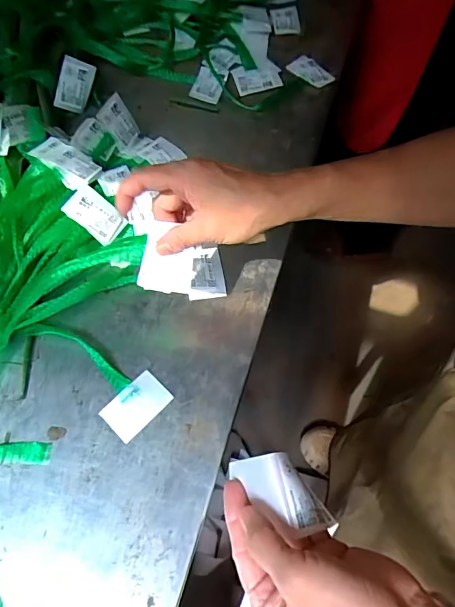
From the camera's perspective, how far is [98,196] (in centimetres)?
48.1

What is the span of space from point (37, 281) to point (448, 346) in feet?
3.88

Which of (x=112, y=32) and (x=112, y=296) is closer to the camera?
(x=112, y=296)

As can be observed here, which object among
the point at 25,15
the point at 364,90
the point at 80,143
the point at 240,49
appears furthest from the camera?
the point at 364,90

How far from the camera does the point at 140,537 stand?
1.283ft

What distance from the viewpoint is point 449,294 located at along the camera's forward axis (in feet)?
4.83

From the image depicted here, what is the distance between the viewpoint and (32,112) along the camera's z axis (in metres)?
0.51

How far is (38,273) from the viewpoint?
18.21 inches

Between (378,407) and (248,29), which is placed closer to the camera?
(248,29)

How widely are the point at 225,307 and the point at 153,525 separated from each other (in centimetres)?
21.8

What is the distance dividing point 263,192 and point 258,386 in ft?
3.14

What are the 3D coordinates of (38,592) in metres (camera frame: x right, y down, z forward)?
(-0.153, 0.235, 0.368)

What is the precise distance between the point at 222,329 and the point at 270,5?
514 millimetres

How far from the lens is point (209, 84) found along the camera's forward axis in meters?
0.61

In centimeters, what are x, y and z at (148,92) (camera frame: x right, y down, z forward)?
(-10.5, -28.0, 60.0)

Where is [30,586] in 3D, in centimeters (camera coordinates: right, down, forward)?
(-16.1, 23.2, 37.0)

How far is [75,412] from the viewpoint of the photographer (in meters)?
0.43

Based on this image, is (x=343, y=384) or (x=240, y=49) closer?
(x=240, y=49)

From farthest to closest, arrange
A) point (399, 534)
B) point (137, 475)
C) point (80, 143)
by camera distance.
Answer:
point (80, 143)
point (137, 475)
point (399, 534)

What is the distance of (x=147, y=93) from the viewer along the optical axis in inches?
23.60

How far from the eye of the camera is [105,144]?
0.54m

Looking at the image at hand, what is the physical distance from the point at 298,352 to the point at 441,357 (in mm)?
409

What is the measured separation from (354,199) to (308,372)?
3.225 feet
